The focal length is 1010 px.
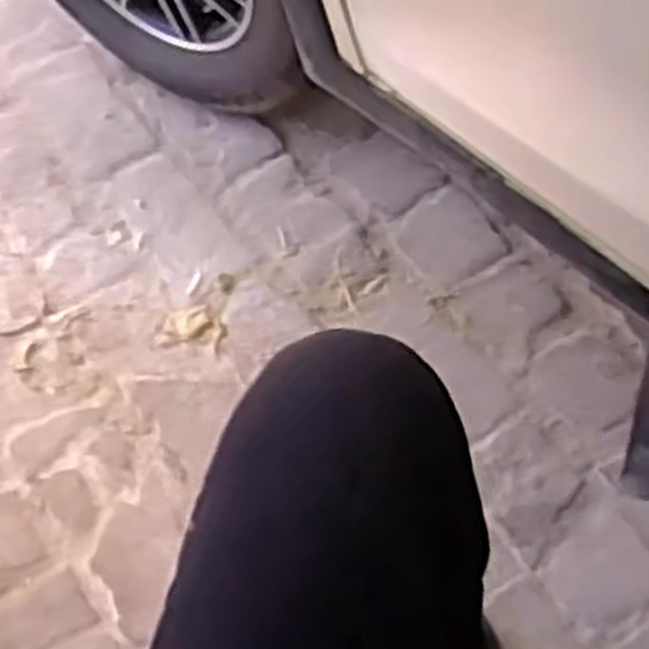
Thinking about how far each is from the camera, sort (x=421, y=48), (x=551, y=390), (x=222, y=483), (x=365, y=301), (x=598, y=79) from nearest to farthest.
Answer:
(x=222, y=483)
(x=598, y=79)
(x=421, y=48)
(x=551, y=390)
(x=365, y=301)

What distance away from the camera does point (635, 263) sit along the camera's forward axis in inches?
31.70

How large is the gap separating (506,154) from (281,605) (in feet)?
1.685

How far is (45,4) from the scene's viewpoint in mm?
1550

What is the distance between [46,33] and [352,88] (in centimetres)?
64.7

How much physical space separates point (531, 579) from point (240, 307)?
481 mm

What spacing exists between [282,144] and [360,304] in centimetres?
27.9

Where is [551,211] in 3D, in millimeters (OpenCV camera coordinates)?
(201, -100, 894)

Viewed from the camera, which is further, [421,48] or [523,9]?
[421,48]

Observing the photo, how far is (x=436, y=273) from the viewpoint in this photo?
4.058 feet

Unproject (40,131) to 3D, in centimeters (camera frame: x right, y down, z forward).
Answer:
(-36.7, -24.8, 144.7)

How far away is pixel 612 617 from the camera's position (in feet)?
3.208

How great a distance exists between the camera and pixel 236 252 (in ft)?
4.237

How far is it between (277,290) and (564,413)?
38.6cm

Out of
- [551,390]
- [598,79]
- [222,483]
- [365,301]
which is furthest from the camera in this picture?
[365,301]

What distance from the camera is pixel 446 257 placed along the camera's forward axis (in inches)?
49.08

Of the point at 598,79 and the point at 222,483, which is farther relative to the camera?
the point at 598,79

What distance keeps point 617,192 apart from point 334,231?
1.740ft

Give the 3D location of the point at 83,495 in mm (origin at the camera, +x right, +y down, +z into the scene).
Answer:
(-257, 186, 1121)

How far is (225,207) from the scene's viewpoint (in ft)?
4.381

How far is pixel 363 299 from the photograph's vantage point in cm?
123.2

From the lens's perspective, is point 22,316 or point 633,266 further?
point 22,316

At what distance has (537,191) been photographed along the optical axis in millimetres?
893
